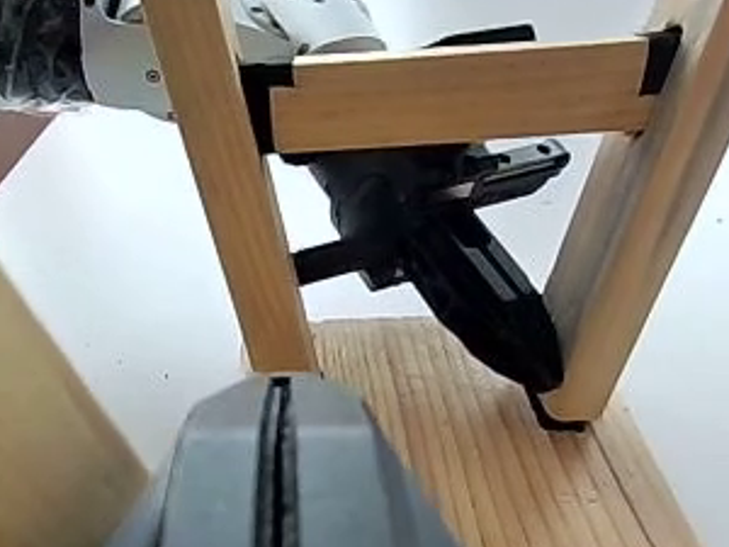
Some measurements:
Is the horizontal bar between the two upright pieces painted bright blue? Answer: No, it is light natural wood.
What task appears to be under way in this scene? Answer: Robotic equipment appears to be assembling or handling a wooden frame.
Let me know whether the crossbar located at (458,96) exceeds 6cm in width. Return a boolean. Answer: false
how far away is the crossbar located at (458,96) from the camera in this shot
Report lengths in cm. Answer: 20.6cm
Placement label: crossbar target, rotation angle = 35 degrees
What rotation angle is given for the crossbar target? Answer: The rotation angle given for the crossbar target is 35 degrees.
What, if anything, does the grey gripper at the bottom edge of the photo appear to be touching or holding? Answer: Possibly the end of a wooden bar
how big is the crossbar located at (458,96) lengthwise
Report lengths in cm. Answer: 10.4cm
